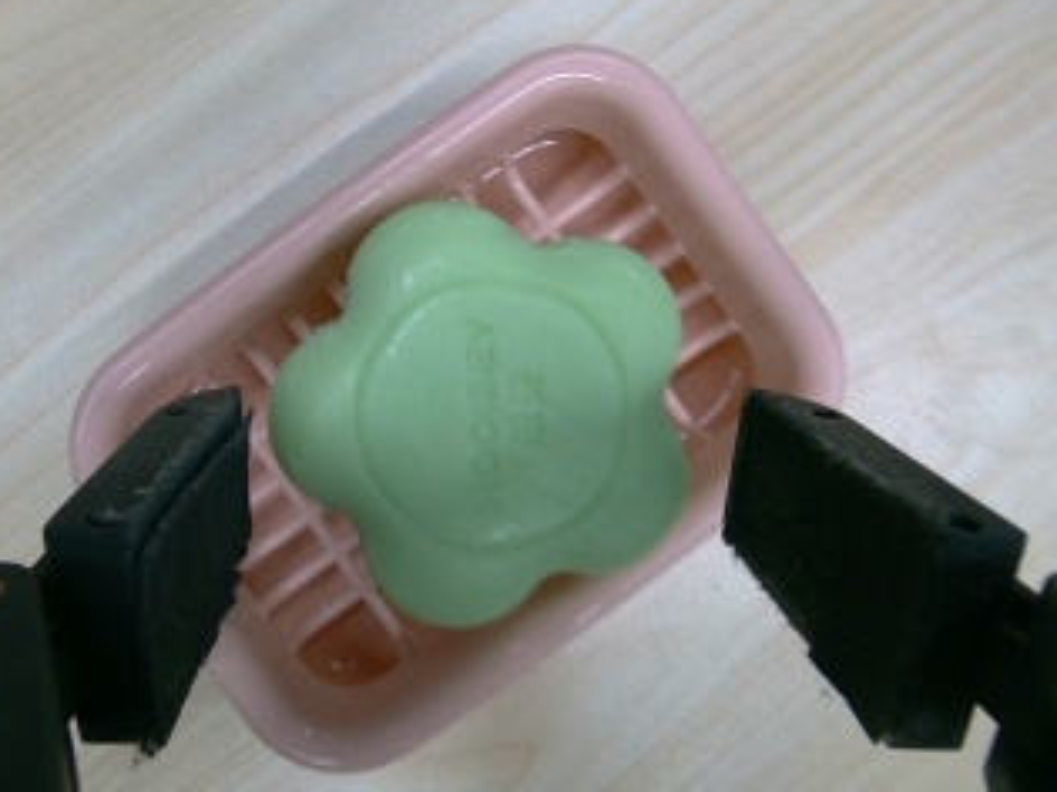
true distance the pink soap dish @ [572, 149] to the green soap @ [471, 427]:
6.7 cm
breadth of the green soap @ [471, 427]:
6.2 cm
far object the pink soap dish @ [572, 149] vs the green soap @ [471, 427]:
the pink soap dish
